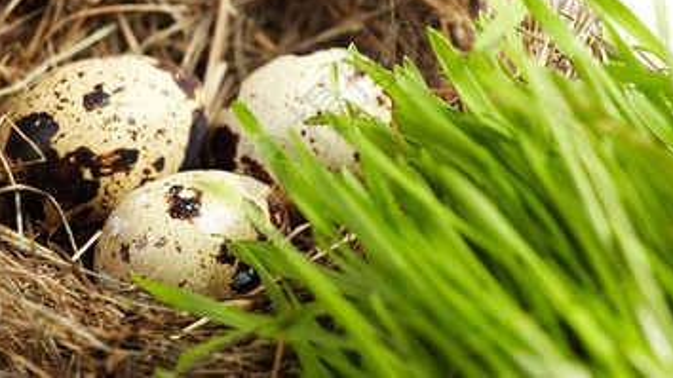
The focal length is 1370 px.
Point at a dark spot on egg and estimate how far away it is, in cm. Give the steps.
Pixel: (59, 168)
Opposite edges: (6, 147), (130, 170)
Size in the image = √((130 - 6)² + (170 - 147)²) = 126 px
Real size ≈ 1.9 cm
Distance from the camera = focal length × real size / size in the image = 1370 × 1.9 / 126 = 20.7 cm
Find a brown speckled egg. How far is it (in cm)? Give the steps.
Pixel: (103, 132)
Opposite edges: (12, 166), (202, 95)
Size in the image = √((202 - 12)² + (166 - 95)²) = 203 px
Real size ≈ 3.0 cm
Distance from the camera = focal length × real size / size in the image = 1370 × 3.0 / 203 = 20.2 cm
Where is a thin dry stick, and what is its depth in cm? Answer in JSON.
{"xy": [225, 2], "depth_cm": 24.0}
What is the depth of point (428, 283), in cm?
15.1
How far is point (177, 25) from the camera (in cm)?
24.3
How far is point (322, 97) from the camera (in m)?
0.210
